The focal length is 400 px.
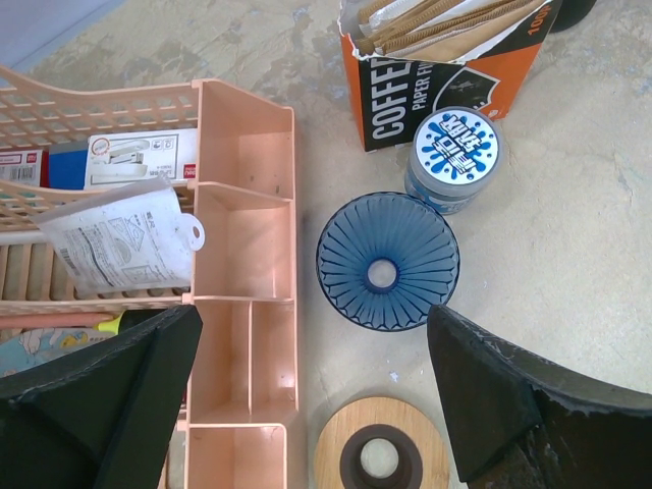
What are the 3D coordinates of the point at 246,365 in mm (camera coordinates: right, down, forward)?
(-70, 96, 325)

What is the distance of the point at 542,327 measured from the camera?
32.3 centimetres

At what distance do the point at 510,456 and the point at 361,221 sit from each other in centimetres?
22.2

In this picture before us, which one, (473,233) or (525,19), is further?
(473,233)

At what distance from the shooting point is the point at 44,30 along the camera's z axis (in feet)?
1.405

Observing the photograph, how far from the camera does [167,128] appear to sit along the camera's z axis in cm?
35.1

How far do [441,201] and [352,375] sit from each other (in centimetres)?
15.9

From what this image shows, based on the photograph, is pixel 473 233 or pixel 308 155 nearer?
pixel 473 233

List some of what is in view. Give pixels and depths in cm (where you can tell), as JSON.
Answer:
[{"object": "wooden ring", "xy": [379, 453]}, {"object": "blue ribbed dripper", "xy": [388, 262], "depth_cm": 34.2}]

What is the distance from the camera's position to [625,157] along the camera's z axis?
34.5cm

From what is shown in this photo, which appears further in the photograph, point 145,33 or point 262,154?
point 145,33

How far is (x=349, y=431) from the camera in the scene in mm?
297

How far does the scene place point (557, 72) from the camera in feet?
1.201

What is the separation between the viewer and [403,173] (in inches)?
14.17

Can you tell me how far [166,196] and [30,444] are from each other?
0.707 feet

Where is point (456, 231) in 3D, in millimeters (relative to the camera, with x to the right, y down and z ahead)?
(110, -14, 346)

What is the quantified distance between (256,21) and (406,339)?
0.350 m

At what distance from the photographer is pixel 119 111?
32.7cm
